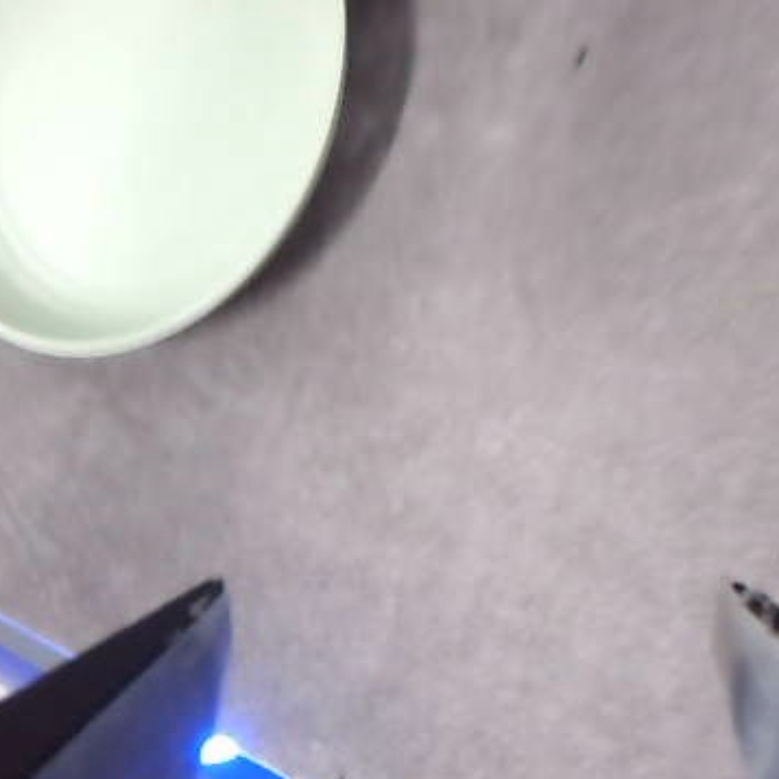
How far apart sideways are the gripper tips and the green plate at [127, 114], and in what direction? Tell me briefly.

That's 13.5 cm left.

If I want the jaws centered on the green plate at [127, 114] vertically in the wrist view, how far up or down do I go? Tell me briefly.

I'd say 4.4 cm up.

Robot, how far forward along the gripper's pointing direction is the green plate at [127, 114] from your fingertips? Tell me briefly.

That'd be 27.1 cm.

